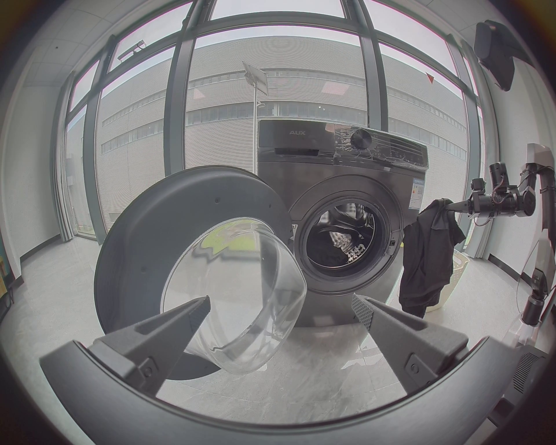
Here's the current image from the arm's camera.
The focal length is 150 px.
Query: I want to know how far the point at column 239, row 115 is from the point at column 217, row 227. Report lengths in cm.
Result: approximately 105.5 cm
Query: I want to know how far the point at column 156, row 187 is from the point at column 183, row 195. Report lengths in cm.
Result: approximately 3.3 cm
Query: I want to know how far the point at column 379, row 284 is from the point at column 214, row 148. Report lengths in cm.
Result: approximately 129.5 cm
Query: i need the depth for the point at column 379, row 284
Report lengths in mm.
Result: approximately 534 mm
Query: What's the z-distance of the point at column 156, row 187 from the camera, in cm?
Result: approximately 14.3 cm
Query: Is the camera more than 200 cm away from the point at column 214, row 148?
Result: nope
